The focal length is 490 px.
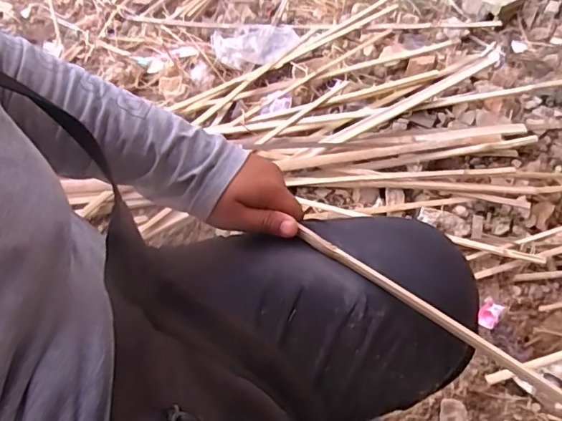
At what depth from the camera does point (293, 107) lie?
3.360ft

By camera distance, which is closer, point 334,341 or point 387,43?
point 334,341

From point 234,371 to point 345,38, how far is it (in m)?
1.042

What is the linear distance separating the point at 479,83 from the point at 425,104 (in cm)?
17.6

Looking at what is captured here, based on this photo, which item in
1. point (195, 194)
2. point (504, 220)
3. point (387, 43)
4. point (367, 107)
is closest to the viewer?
point (195, 194)

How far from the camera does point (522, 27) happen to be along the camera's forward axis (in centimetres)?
125.1

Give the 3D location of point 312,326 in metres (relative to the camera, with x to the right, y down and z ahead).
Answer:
(0.026, 0.095, 0.407)

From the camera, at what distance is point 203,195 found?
17.32 inches

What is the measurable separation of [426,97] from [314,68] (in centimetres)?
24.9

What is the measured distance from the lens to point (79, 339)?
0.920 ft

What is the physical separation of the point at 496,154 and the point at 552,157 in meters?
0.140

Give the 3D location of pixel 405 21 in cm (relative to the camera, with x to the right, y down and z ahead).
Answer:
(30.4, -46.2, 120.8)

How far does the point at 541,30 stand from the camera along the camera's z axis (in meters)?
1.270

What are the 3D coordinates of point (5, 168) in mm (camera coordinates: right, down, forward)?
(-140, -21, 250)

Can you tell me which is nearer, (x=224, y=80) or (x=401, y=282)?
(x=401, y=282)

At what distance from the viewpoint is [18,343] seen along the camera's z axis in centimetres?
23.8

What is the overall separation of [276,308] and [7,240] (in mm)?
233

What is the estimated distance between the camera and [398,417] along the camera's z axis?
0.736 meters

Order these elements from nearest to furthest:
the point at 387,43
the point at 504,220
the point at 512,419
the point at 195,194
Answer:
the point at 195,194 < the point at 512,419 < the point at 504,220 < the point at 387,43

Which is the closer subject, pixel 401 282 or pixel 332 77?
pixel 401 282

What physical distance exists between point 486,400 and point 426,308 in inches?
18.19

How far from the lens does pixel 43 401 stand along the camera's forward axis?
0.836 ft

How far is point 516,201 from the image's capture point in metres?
0.916
